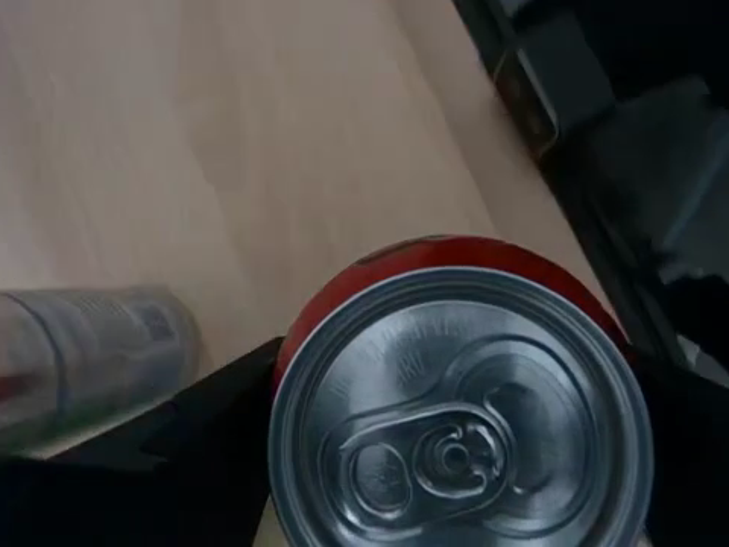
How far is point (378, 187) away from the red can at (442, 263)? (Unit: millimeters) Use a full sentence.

The distance separating point (378, 187) and the red can at (442, 263) is roughly 143 mm.

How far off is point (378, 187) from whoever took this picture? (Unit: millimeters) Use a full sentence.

The range from the camera to point (378, 187) is 210 mm.

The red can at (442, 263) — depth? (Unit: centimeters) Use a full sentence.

From the lens, the red can at (442, 263) is about 7.1 cm away.

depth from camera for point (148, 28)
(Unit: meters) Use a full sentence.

The range from the camera to point (148, 28) is 0.224 m.

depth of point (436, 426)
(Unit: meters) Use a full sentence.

From where the picture was taken, point (436, 426) is about 0.067 m away.

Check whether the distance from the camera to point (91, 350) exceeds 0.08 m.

Yes

